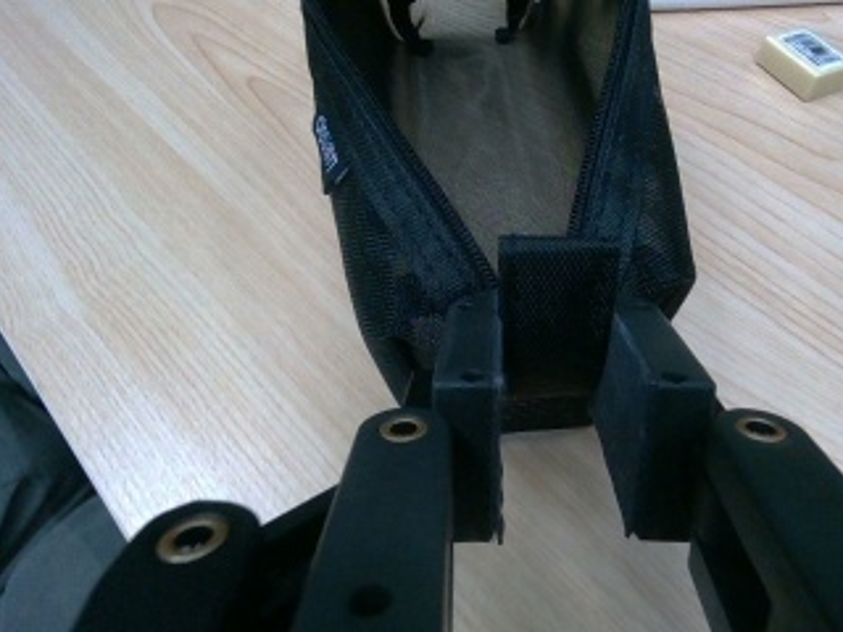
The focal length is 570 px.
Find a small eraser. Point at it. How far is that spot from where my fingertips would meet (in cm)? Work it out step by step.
Where the fingertips would meet: at (537, 348), depth: about 11.2 cm
Small eraser: at (802, 59), depth: about 23.4 cm
Forward = object depth - fingertip depth = 23.4 - 11.2 = 12.2 cm
Right of the fingertips: about 11.9 cm
Down from the fingertips: about -11.2 cm
Distance = sqrt(forward^2 + right^2 + down^2) = sqrt(12.2^2 + 11.9^2 + (-11.2)^2) = 20.4 cm
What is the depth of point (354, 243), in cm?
11.4
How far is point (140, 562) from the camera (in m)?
0.054
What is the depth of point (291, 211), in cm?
20.4
